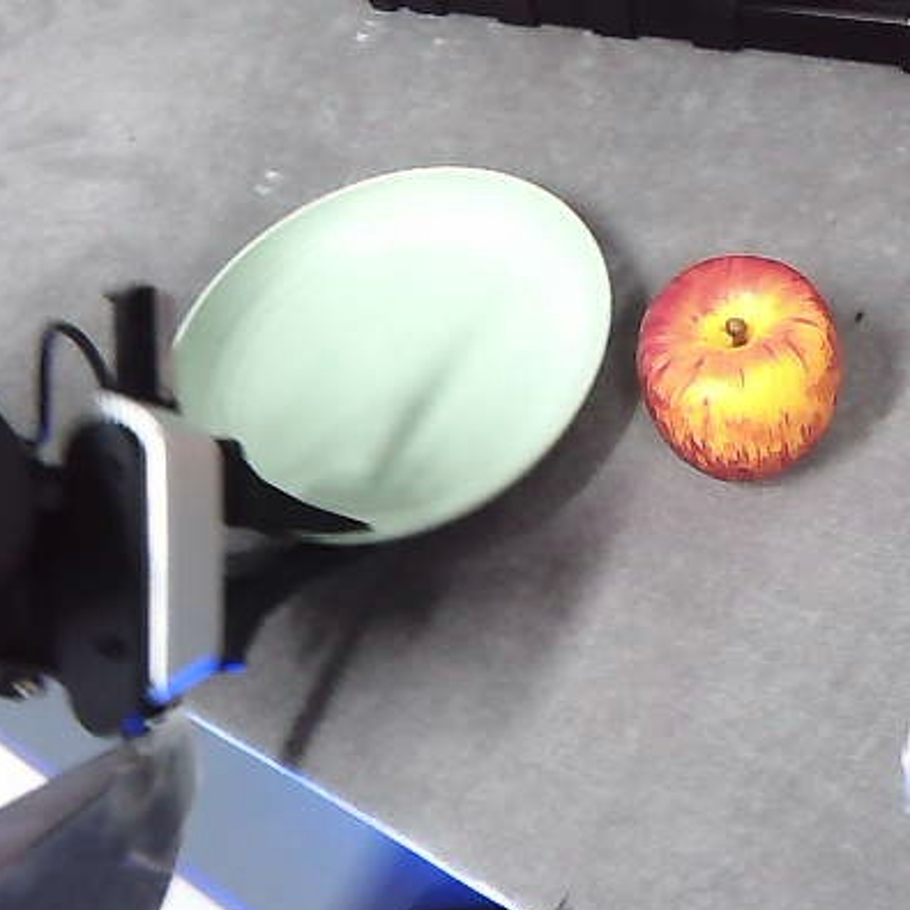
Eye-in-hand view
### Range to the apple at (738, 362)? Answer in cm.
34.0 cm.

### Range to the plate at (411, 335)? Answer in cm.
47.1 cm.

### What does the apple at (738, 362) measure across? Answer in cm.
6.8 cm.

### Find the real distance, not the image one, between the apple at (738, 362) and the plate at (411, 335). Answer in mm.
185 mm.

